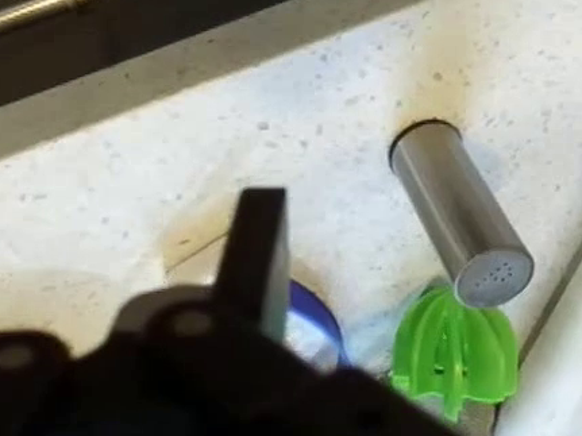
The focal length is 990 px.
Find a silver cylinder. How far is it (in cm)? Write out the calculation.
Pixel: (486, 261)
Edges: (426, 230), (493, 196)
Apparent size = √((493 − 426)² + (230 − 196)²) = 75 px
True size ≈ 2.9 cm
Distance from the camera = focal length × true size / apparent size = 990 × 2.9 / 75 = 38.3 cm
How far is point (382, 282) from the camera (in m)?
0.473
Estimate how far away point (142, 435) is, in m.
0.113
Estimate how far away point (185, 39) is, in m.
0.401
